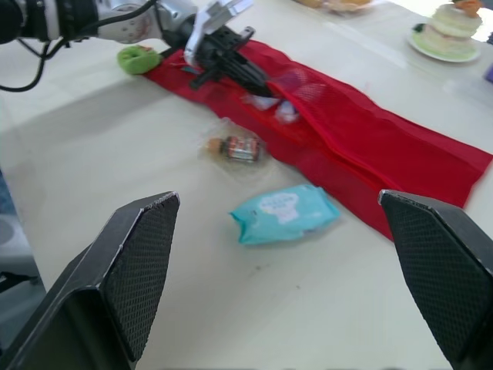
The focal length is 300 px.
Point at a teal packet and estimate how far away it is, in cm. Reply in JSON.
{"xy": [290, 213], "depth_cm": 28.7}
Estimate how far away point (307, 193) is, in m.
0.300
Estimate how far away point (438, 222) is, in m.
0.071
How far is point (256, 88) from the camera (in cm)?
38.5
